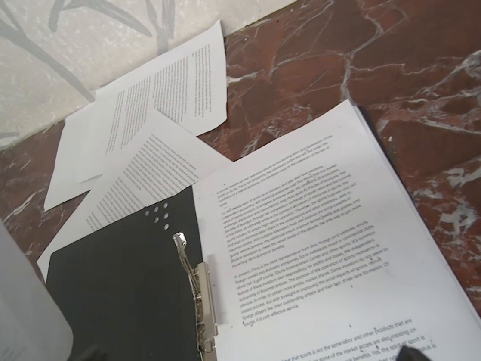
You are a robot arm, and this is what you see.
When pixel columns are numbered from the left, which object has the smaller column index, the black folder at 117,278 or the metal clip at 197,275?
The black folder.

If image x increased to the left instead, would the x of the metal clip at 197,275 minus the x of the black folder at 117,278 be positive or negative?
Negative.

